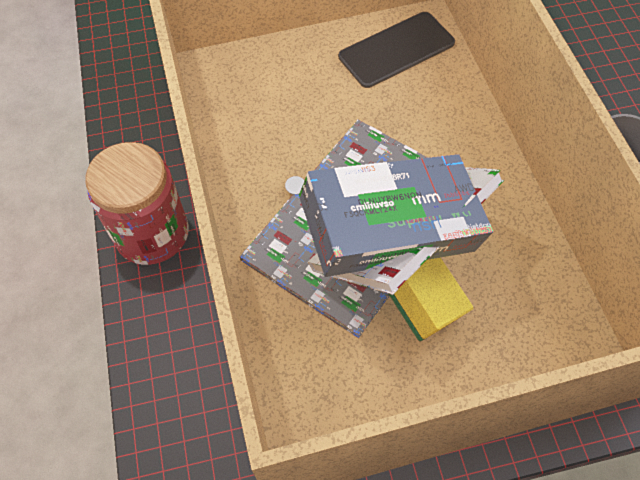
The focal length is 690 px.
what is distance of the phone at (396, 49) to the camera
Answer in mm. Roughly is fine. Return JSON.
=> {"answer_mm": 917}
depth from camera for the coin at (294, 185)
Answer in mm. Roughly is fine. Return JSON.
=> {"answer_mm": 809}
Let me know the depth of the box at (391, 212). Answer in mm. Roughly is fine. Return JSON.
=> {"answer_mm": 644}
